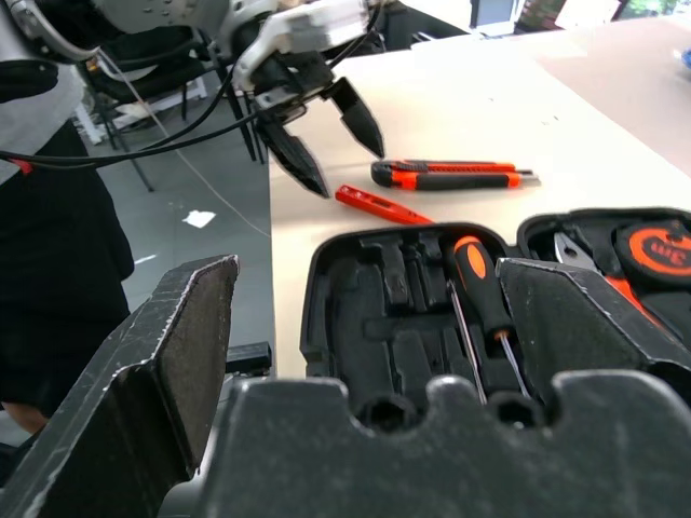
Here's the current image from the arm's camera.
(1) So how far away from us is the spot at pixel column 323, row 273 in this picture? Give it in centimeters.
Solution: 30.5 cm
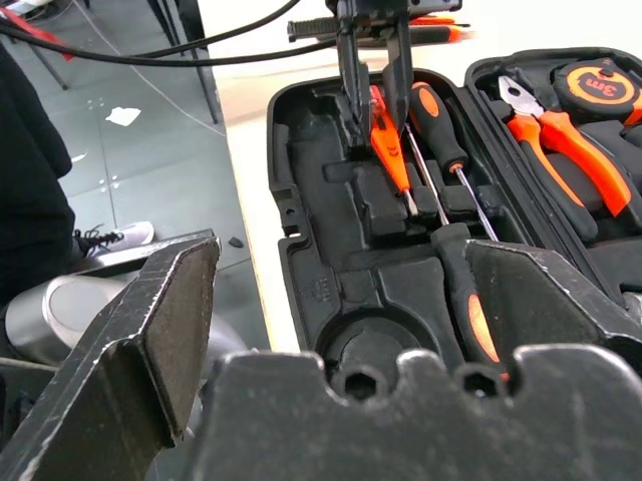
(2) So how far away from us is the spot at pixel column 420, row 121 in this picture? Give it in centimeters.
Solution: 28.0 cm
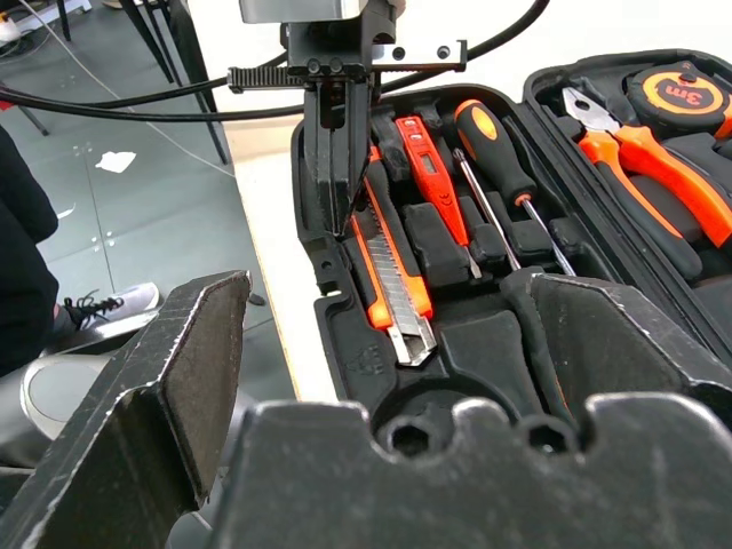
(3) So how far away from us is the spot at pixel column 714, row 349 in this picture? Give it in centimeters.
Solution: 18.1 cm
